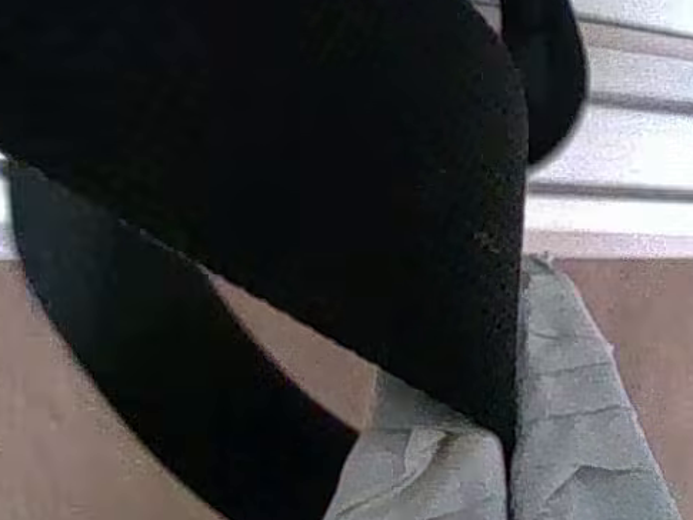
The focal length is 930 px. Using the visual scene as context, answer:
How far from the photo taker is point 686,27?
0.405 m

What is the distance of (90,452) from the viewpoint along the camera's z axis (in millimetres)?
397

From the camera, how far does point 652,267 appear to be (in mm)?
531

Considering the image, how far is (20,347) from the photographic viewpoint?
38.0 cm
